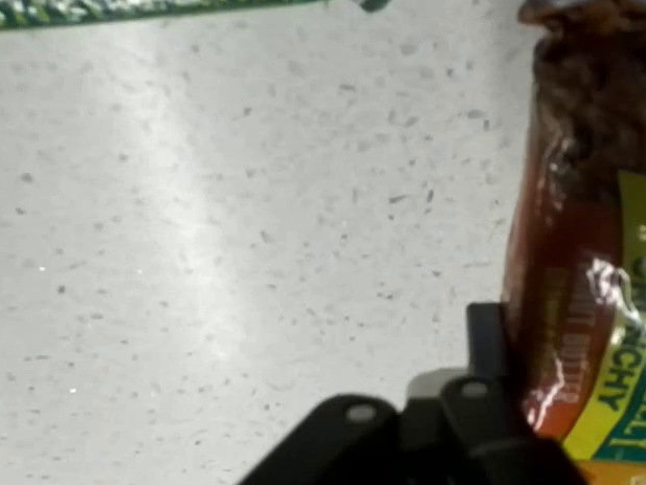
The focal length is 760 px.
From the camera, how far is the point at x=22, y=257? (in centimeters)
22.7 cm.
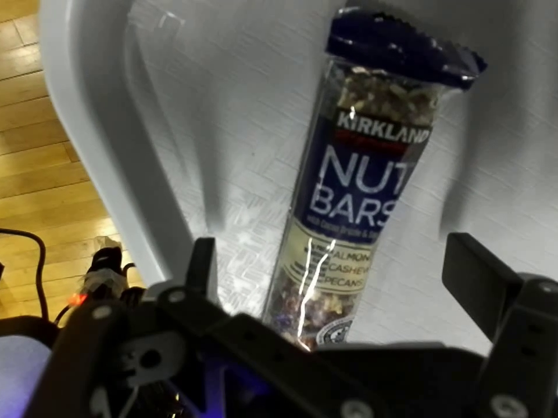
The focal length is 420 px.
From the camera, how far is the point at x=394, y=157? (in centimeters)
13.9 cm.
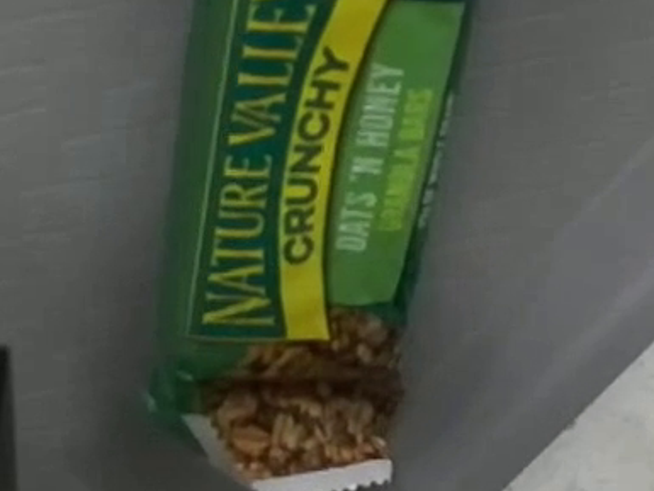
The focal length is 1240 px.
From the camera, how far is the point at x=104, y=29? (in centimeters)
20.1 cm.
